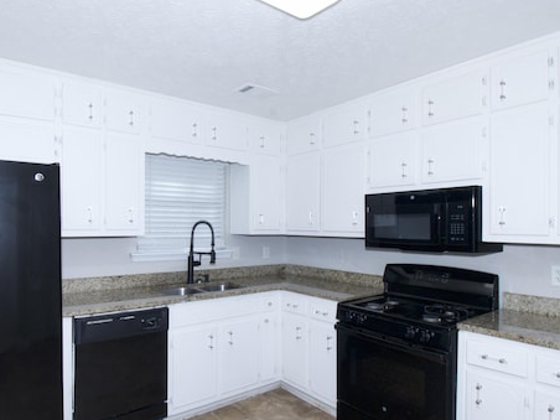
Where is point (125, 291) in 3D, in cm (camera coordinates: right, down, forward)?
(-127, 67, 296)

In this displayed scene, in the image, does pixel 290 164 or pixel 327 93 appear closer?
pixel 327 93

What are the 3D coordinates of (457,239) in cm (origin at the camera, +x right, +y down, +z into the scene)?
(112, 20, 256)

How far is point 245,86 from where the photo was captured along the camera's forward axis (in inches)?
114

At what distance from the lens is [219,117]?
11.3 ft

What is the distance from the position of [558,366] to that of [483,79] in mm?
1700

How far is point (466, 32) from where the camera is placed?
2.26 metres

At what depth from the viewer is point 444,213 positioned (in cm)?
263

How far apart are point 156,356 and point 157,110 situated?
6.28 ft

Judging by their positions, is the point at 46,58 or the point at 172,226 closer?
the point at 46,58

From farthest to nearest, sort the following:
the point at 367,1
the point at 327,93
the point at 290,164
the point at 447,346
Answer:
the point at 290,164, the point at 327,93, the point at 447,346, the point at 367,1

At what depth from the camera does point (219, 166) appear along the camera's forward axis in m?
3.94

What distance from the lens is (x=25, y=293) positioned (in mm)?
1936

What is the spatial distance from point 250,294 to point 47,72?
2257 mm

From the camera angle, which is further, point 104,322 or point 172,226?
point 172,226

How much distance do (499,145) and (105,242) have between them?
2.92 m

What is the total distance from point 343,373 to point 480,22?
2327 mm

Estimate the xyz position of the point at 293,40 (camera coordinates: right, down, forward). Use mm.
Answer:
(62, -961, 2234)

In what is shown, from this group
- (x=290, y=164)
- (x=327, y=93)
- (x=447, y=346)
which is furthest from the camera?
(x=290, y=164)

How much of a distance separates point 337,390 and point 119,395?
5.17 ft

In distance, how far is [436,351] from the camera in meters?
2.29

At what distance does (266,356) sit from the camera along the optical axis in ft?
10.9

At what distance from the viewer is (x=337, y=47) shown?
2.36 meters
